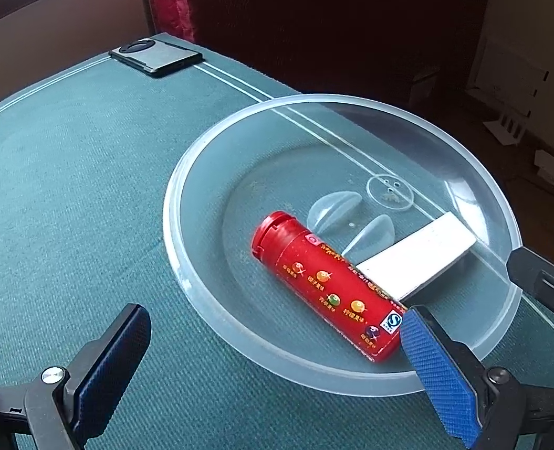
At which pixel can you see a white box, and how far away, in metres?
(418, 261), 0.176 metres

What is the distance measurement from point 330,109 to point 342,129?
25mm

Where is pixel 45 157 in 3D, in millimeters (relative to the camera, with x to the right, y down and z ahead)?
(-221, -63, 247)

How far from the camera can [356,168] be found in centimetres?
24.9

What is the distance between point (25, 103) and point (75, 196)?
0.261 m

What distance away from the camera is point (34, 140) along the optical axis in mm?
264

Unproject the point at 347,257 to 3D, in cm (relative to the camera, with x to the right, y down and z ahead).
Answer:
(4.3, 2.0, 19.3)

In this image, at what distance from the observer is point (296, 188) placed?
232mm

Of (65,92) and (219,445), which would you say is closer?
(219,445)

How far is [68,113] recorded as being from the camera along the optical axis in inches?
11.66

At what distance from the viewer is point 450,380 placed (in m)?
0.074

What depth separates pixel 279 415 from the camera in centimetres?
13.7

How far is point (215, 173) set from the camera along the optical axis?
0.710ft

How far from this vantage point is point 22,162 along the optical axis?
242 mm

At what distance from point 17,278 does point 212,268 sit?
14.3cm

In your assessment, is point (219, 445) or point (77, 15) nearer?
point (219, 445)

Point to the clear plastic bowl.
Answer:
(189, 279)

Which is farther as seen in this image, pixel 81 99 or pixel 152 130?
pixel 81 99

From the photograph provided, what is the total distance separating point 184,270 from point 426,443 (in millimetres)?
152
